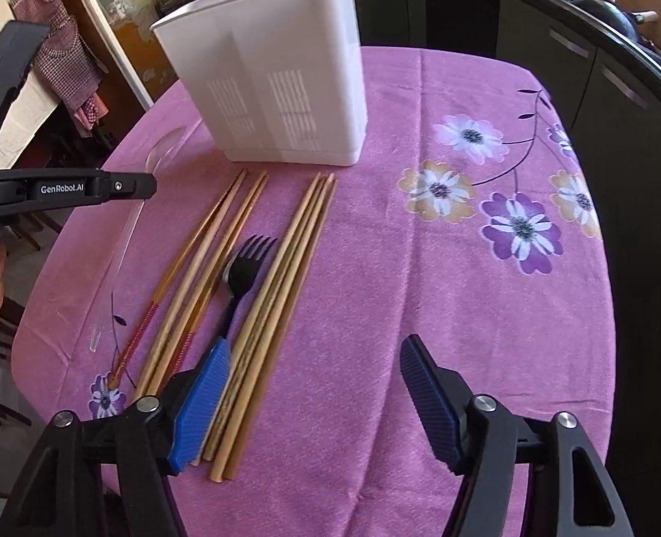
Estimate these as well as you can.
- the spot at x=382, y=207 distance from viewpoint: 23.0 cm
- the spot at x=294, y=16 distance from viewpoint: 13.6 cm
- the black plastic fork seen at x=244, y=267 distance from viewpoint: 21.5 cm
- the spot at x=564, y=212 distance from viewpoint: 20.4 cm
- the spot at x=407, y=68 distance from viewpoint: 33.3 cm
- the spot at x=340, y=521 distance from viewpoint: 13.4 cm
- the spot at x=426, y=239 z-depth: 21.1 cm
